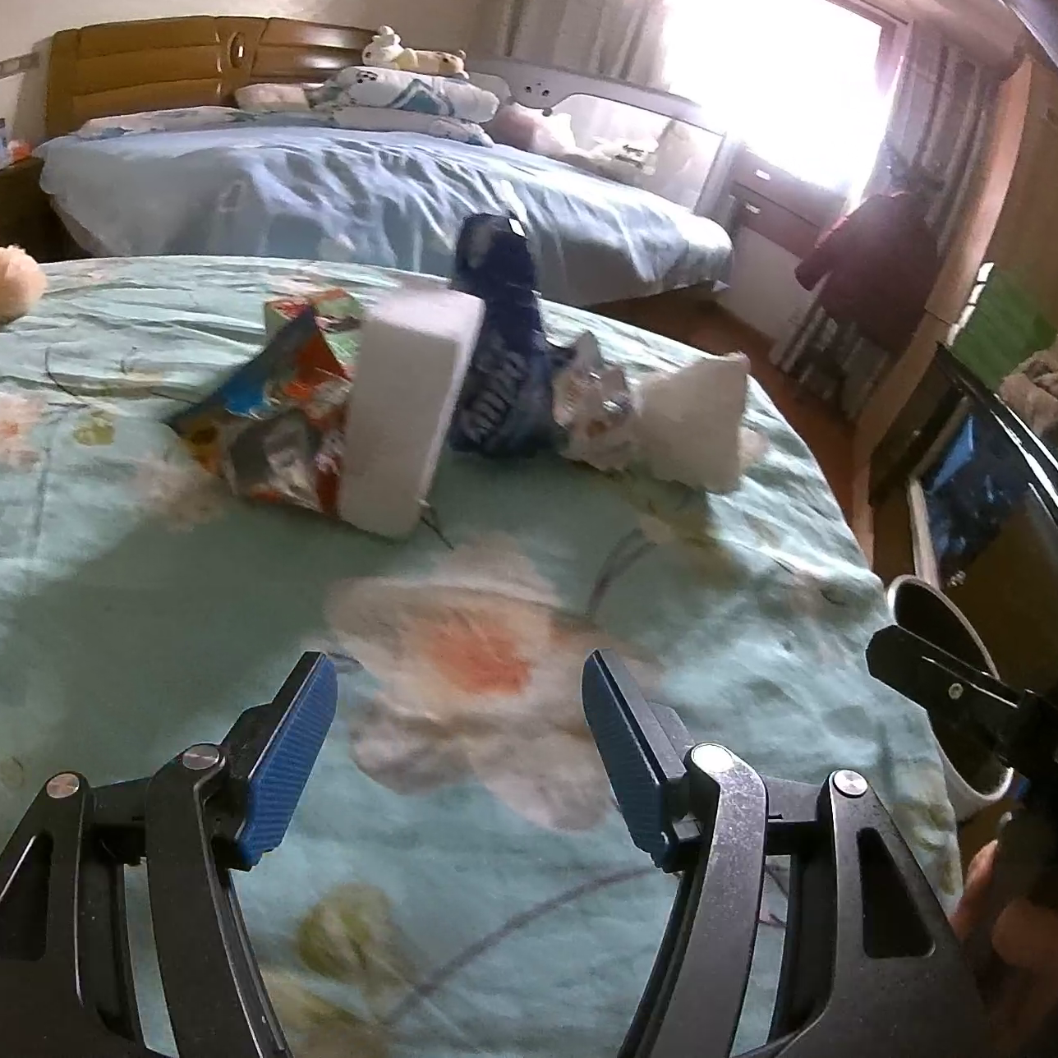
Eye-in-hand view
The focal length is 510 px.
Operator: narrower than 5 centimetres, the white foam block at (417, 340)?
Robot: yep
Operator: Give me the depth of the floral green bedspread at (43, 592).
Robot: roughly 13.2 centimetres
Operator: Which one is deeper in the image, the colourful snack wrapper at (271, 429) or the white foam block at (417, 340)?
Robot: the colourful snack wrapper
